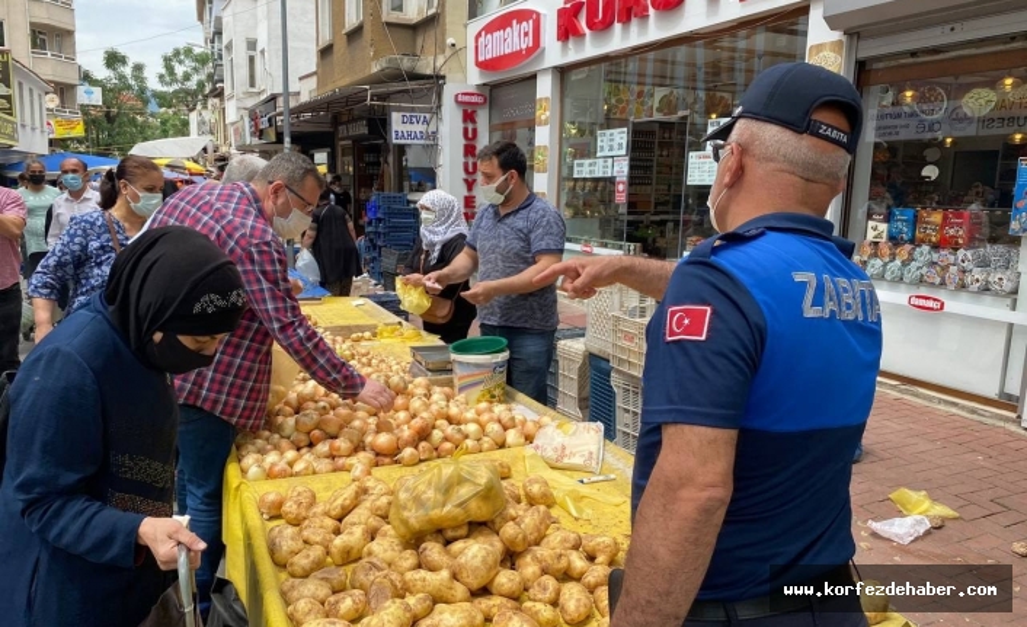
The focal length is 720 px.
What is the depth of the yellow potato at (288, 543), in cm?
236.9
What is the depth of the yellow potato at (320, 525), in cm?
250.2
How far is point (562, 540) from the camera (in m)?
2.369
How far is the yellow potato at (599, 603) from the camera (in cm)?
213.9
